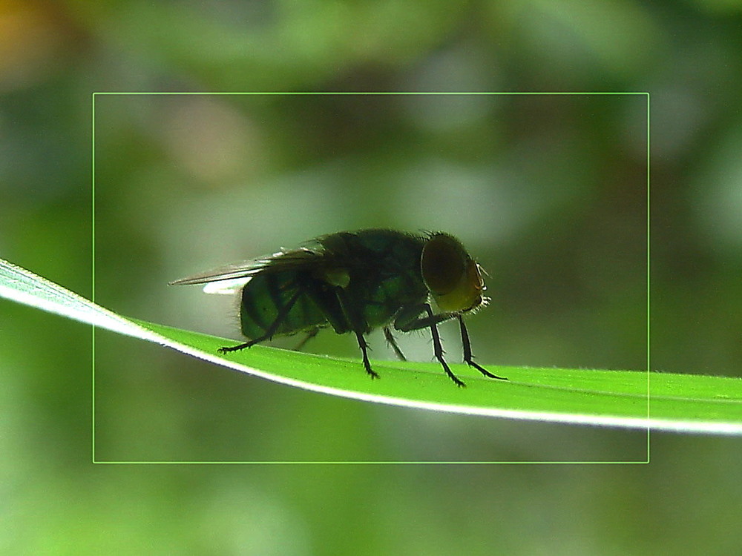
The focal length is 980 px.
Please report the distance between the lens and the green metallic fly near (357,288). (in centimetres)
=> Approximately 3.2 cm.
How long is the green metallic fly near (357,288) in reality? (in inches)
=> Around 0.4 in long.
